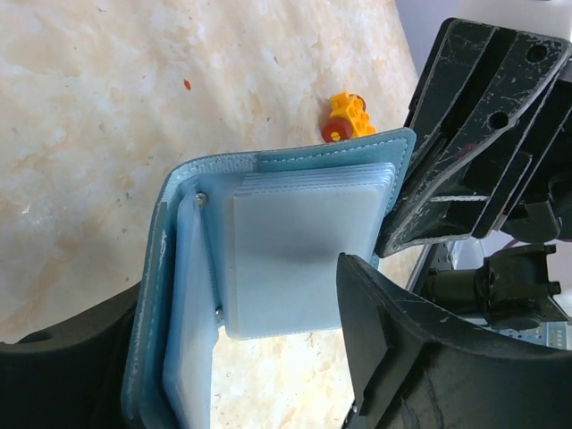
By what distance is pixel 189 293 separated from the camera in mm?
97

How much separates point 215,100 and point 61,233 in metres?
0.142

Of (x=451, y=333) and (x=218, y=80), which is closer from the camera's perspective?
(x=451, y=333)

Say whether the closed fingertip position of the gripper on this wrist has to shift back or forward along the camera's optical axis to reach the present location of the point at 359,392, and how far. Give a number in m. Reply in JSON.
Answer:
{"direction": "back", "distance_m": 0.027}

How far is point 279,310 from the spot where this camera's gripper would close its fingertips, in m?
0.023

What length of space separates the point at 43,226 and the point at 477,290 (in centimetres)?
46.6

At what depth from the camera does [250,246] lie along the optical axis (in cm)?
13.1

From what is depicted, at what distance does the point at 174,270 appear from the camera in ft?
0.308

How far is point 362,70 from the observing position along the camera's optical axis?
0.475 m

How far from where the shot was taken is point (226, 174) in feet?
0.374

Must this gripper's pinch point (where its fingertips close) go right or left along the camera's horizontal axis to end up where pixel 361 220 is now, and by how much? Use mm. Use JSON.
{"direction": "right", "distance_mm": 34}

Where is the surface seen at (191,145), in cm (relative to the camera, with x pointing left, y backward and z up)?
(6.2, -24.9, 4.5)

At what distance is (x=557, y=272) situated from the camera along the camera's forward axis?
1.372 feet

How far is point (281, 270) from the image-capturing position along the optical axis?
0.472ft

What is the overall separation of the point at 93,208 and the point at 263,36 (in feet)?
0.706

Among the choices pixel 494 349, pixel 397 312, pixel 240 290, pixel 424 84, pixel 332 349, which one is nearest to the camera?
pixel 494 349

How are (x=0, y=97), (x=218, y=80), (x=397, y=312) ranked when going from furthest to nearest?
(x=218, y=80), (x=0, y=97), (x=397, y=312)

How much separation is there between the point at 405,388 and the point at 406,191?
0.340 ft

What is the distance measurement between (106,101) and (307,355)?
0.238 meters

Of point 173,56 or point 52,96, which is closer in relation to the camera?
point 52,96

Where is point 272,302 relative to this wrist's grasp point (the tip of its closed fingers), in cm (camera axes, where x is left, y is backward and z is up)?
(-0.2, -0.5, -1.6)

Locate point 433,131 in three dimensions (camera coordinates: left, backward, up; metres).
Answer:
(-0.070, -0.186, 0.039)

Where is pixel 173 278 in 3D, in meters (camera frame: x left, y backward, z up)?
(0.027, -0.093, -0.016)

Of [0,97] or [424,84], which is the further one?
[424,84]

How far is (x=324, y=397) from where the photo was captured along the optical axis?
0.328 meters

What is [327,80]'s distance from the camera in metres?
0.403

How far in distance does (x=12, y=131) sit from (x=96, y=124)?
41 mm
